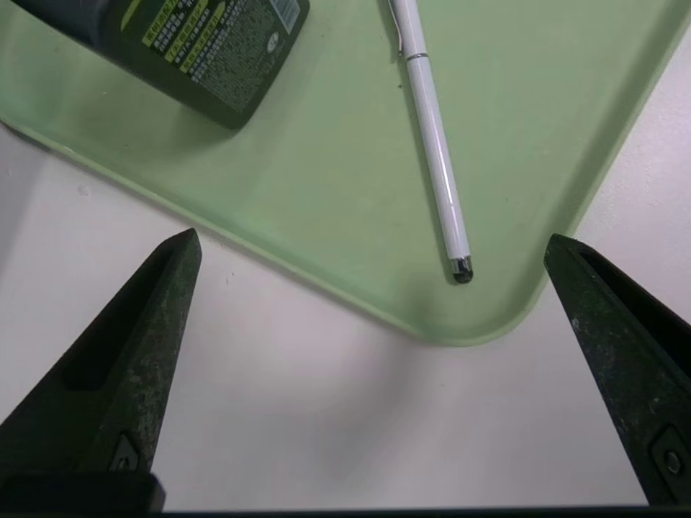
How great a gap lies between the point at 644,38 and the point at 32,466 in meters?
0.226

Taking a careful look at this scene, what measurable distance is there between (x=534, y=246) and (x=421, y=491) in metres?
0.115

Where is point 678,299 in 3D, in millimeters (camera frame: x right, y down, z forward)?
(133, 16, 184)

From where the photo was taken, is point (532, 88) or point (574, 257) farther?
point (532, 88)

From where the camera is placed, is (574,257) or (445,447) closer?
(574,257)

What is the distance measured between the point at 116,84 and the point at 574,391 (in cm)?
23.7

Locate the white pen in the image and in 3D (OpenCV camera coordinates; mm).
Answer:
(432, 137), at (35, -49, 186)

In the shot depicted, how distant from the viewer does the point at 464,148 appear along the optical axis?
189 mm

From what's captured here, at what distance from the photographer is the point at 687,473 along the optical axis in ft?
0.242

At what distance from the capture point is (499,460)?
0.196 metres

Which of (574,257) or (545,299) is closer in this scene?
(574,257)

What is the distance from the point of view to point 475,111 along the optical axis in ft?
0.617

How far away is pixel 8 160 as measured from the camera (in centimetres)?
21.6

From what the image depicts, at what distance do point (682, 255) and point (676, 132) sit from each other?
0.158 ft

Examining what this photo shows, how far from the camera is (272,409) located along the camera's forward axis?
0.207 meters

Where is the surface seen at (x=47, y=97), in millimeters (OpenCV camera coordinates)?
(-136, -74, 209)

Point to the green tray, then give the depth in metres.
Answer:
(326,208), 0.197 metres

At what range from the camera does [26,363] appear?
0.221m

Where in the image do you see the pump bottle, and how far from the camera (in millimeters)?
[196,50], 136 millimeters

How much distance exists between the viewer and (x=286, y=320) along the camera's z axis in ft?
0.669
